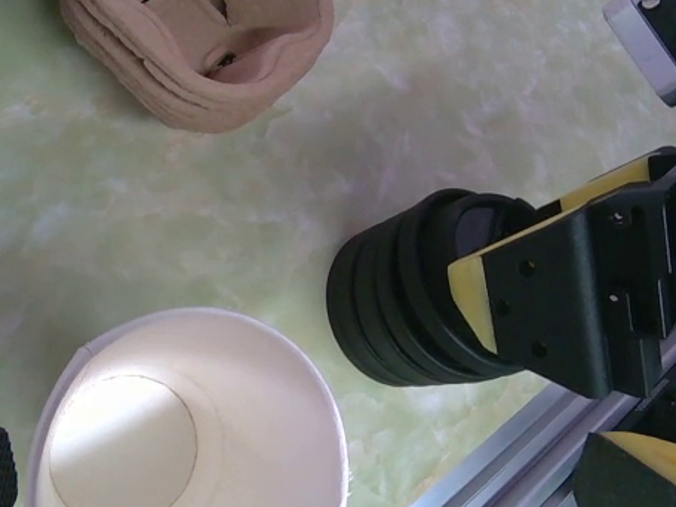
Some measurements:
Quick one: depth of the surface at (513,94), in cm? Approx. 43.3 cm
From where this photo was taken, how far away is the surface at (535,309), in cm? Approx. 19.5 cm
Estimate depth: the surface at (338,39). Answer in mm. Approx. 359 mm
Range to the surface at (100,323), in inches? Approx. 9.8 in
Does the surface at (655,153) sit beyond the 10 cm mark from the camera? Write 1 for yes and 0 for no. 1
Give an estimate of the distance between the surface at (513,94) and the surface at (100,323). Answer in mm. Approx. 330 mm
